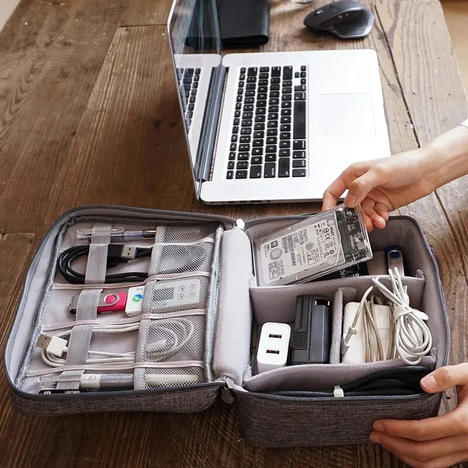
Give me the direct distance from the surface at <9, 43> to the stylus pen at <93, 381>. [cm] -> 85.7
What's the depth of the stylus pen at <93, 381> in this frame, in cm? -> 88.1
Along the viewing direction, how far away is the gray cable organizer bag, in cm? -> 90.7
is the white charger cable at <406, 322> nearer to camera compared to the laptop keyboard at <269, 123>
Yes or no? -> yes
Between the laptop keyboard at <269, 123> and the black power adapter at <310, 331>, how far is it, in cm? -> 39.6
I'd like the distance from the camera to the black power adapter at <310, 331>. [cm] -> 91.8
I want to know how far the black usb cable at <372, 384> is from the camera. [cm] -> 85.5
